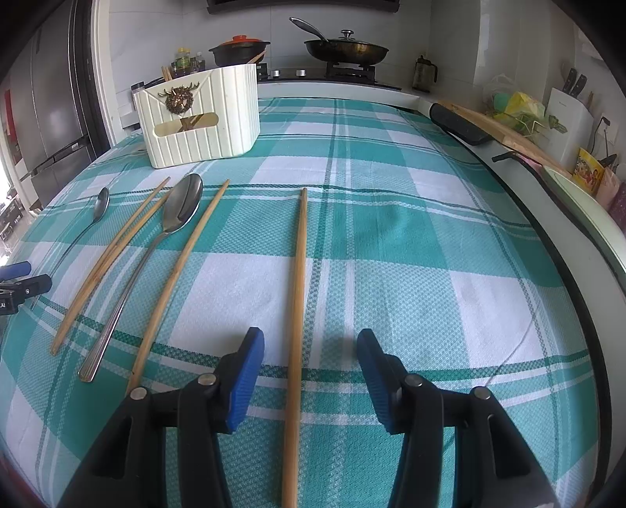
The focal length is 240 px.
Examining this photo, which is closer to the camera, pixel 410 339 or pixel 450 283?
pixel 410 339

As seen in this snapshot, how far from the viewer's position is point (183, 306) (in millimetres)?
137

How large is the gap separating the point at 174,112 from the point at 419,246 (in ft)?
1.028

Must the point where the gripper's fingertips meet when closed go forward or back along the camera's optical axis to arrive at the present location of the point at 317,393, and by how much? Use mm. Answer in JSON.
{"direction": "back", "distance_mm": 23}

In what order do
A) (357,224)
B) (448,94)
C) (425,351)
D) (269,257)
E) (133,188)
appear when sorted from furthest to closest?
1. (448,94)
2. (133,188)
3. (357,224)
4. (269,257)
5. (425,351)

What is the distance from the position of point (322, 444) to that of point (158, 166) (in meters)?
0.372

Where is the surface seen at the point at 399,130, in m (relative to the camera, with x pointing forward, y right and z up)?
(0.389, 0.177, 0.273)

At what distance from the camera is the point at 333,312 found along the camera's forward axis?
13.7cm

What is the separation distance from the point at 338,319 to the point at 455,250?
0.119 m

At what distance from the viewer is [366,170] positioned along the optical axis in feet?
0.838

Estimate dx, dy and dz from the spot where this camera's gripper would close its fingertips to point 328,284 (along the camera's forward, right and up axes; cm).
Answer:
(2.1, 1.1, 2.8)

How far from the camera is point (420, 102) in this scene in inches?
20.14

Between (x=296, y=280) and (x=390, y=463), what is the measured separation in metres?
0.119

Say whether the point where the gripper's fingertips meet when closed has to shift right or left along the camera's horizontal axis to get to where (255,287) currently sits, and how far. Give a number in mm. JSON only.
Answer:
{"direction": "left", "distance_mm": 34}

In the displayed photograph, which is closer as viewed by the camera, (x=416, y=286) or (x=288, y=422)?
(x=288, y=422)

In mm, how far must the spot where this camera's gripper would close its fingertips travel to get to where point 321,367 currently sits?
19

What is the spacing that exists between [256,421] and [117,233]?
206 millimetres

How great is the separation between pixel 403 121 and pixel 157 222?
54.3 centimetres

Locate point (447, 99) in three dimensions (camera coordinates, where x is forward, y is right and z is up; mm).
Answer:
(668, 567, 698)

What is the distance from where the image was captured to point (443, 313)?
13.4 centimetres

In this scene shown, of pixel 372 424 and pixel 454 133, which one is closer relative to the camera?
pixel 372 424

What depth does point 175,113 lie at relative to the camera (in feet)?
0.716

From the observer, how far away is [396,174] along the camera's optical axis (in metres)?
0.252

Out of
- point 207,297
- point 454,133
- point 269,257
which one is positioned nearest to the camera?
point 207,297

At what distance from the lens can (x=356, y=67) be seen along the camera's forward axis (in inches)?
26.81

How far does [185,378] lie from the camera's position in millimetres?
107

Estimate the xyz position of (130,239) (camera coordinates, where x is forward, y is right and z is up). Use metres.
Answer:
(0.177, -0.165, 0.028)
